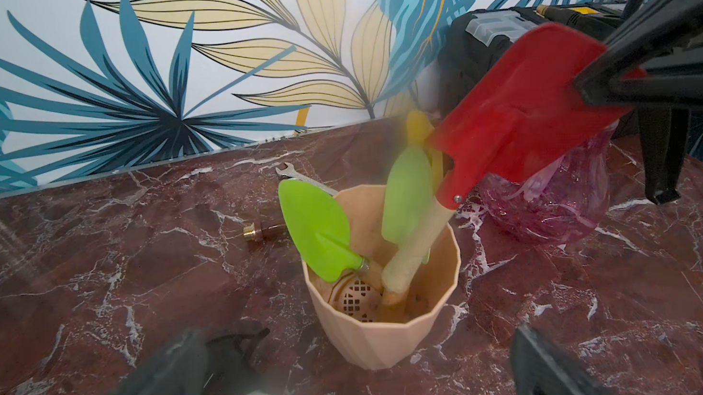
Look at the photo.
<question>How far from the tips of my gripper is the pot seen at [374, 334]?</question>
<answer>My estimate: 15.4 centimetres.</answer>
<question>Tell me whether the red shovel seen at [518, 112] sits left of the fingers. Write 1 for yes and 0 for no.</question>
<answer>0</answer>
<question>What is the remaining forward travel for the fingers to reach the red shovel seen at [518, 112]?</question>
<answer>I'd say 9.7 centimetres.</answer>
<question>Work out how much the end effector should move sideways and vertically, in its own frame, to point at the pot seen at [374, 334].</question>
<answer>The alignment correction needed for the pot seen at [374, 334] in the gripper frame is 1.3 centimetres to the right and 12.3 centimetres down.</answer>
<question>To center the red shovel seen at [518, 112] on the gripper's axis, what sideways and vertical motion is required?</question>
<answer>Go 8.4 centimetres to the right and 3.3 centimetres up.</answer>
